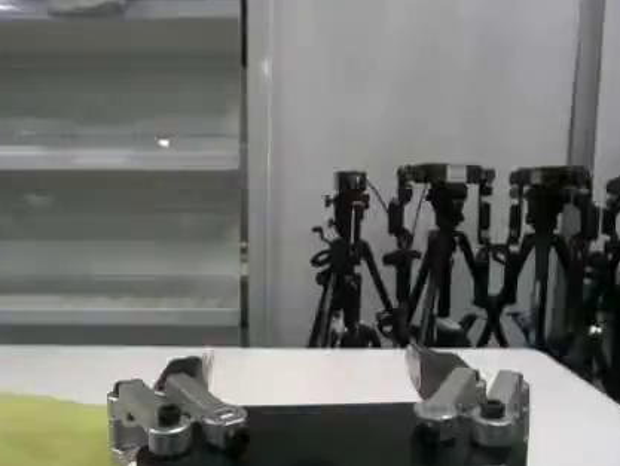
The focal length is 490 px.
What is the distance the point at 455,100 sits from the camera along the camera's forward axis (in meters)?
1.724

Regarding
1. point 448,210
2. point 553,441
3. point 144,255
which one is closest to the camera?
point 553,441

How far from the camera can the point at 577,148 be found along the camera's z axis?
67.96 inches

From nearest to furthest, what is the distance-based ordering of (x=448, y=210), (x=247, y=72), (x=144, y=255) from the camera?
1. (x=247, y=72)
2. (x=448, y=210)
3. (x=144, y=255)

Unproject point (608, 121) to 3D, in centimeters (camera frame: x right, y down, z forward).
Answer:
(103.4, -38.4, 172.6)

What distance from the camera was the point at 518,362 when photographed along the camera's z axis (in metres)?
0.653

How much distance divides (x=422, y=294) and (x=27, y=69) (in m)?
1.367

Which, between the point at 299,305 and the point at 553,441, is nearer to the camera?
the point at 553,441

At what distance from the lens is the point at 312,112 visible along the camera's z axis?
1700 millimetres

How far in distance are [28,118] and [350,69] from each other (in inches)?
41.03

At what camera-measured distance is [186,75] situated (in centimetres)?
153.9

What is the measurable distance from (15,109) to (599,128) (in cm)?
192.9

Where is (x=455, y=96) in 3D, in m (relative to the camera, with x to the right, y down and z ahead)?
(0.500, -0.468, 1.723)

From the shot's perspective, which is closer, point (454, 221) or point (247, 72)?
point (247, 72)

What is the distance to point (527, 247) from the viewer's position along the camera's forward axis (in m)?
1.362

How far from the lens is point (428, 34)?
1.703 metres

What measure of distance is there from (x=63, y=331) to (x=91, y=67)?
80.9cm

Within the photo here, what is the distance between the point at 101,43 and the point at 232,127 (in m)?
0.426

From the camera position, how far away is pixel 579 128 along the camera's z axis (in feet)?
5.659

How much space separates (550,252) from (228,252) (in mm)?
927

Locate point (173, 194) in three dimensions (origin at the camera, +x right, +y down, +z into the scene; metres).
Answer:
(-0.420, -0.117, 1.513)

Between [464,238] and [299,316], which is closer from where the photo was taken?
[464,238]

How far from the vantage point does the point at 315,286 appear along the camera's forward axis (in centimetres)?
170.9
